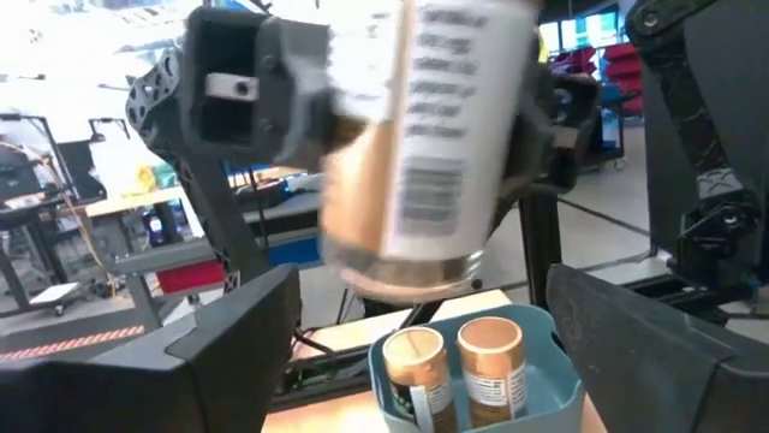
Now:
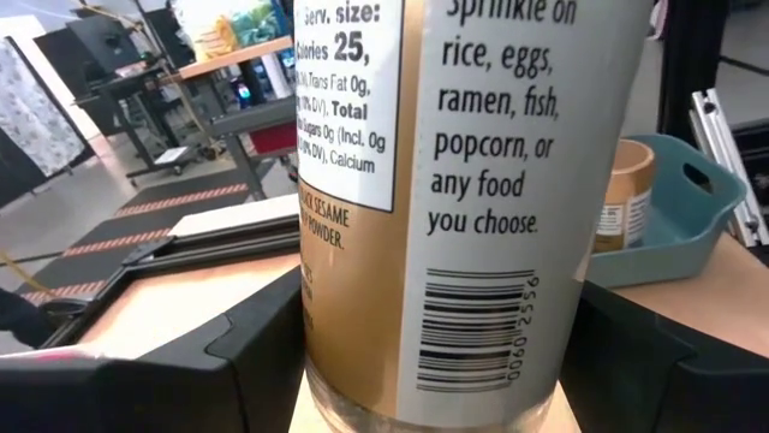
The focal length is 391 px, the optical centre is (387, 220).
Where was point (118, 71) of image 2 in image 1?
[8, 202]
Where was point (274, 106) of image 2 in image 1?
[189, 246]
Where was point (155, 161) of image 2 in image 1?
[31, 301]
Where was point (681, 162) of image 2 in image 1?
[549, 331]
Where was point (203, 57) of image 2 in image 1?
[116, 196]
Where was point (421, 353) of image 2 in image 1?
moved
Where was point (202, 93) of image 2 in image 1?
[106, 225]
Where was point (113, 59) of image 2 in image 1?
[5, 190]
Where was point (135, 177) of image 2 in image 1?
[1, 319]
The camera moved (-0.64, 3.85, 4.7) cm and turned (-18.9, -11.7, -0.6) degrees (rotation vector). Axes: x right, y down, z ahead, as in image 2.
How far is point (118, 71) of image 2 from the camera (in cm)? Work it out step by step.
Same point in image 1: (8, 202)
Lens distortion: small
Corrected for the turn = (8, 202) rotated by (18.9, 11.7, 0.6) degrees = (121, 76)
Disparity in y = 76 - 71 = 5 px, too small to triangulate
Estimated depth ≈ 359.0 cm
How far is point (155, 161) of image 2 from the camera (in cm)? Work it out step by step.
Same point in image 1: (31, 301)
Lens distortion: small
Corrected for the turn = (31, 301) rotated by (18.9, 11.7, 0.6) degrees = (158, 165)
Disparity in y = 165 - 161 = 4 px, too small to triangulate
Estimated depth ≈ 386.6 cm
